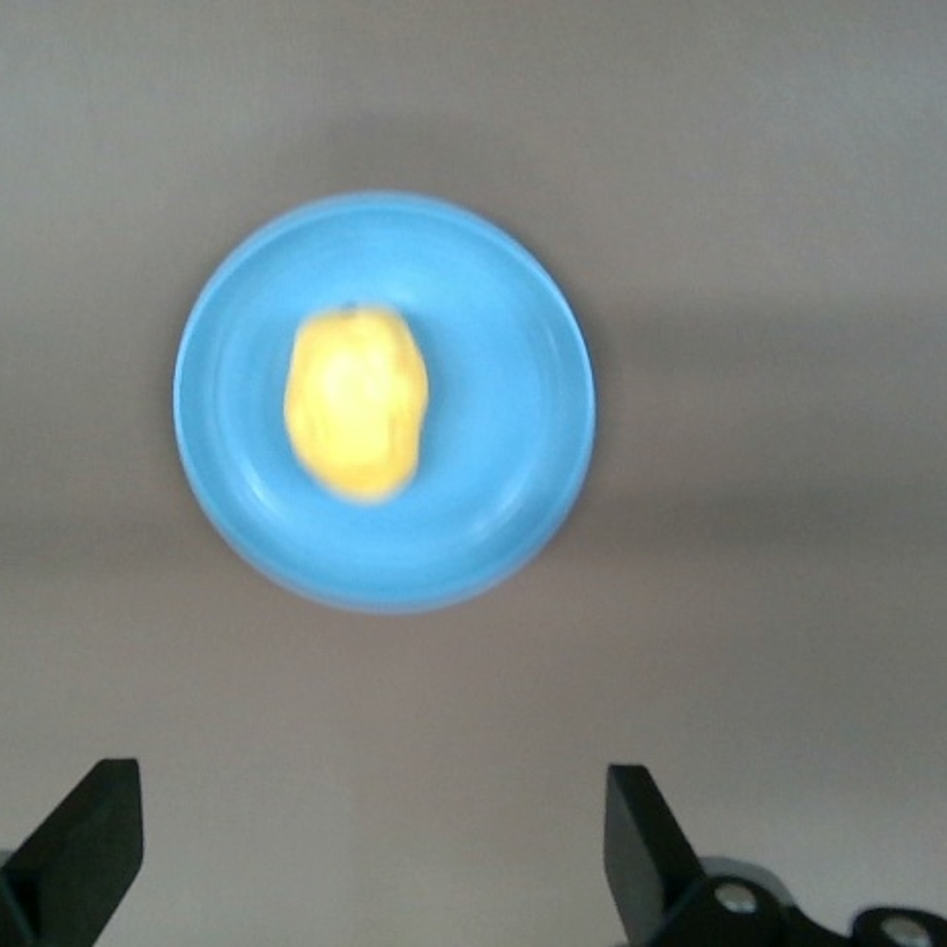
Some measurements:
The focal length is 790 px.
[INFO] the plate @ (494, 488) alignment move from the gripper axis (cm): right by 4.4, up by 3.4
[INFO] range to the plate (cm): 40.4
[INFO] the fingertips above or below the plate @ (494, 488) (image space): below
